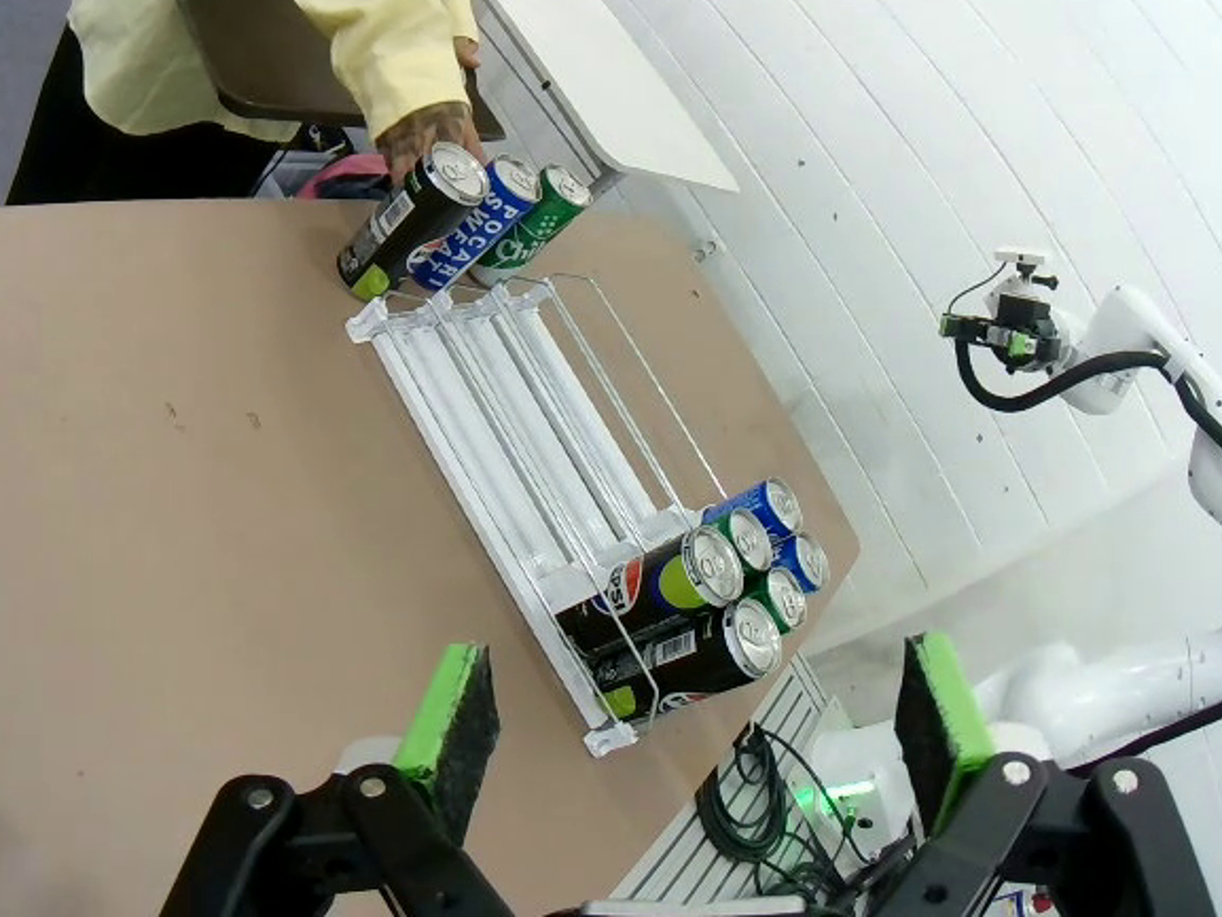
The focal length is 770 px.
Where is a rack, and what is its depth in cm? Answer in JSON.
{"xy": [549, 488], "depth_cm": 63.6}
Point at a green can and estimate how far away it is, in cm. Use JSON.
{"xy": [568, 195], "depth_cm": 64.8}
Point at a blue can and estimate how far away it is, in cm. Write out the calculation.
Pixel: (437, 265)
Edges: (416, 280), (530, 166)
Size in pixels = sqrt((530 - 416)^2 + (280 - 166)^2) = 161 px
Real size ≈ 13.3 cm
Depth = focal length * real size / size in pixels = 770 * 13.3 / 161 = 63.6 cm
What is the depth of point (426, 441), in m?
0.570
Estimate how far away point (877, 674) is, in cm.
204.3
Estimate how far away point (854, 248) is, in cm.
187.7
